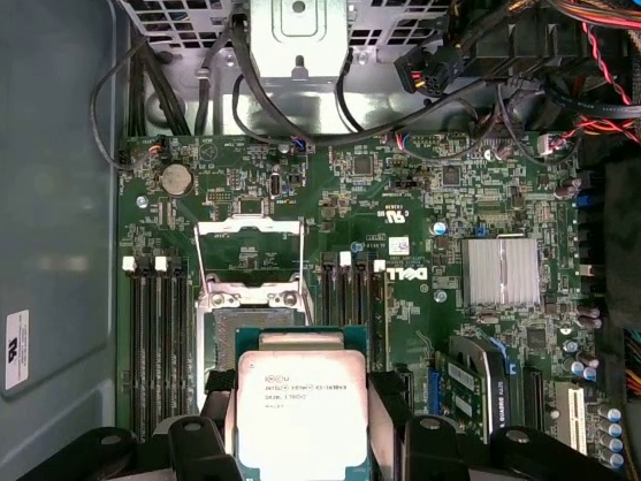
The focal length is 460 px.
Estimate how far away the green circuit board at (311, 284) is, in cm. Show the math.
True size ≈ 30.1 cm
Edges: (117, 289), (578, 279)
Size in pixels = √((578 − 117)² + (289 − 279)²) = 461 px
Distance = focal length × true size ÷ size in pixels = 460 × 30.1 ÷ 461 = 30.0 cm
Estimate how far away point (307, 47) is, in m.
0.223
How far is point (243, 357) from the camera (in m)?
0.146
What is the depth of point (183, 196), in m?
0.302
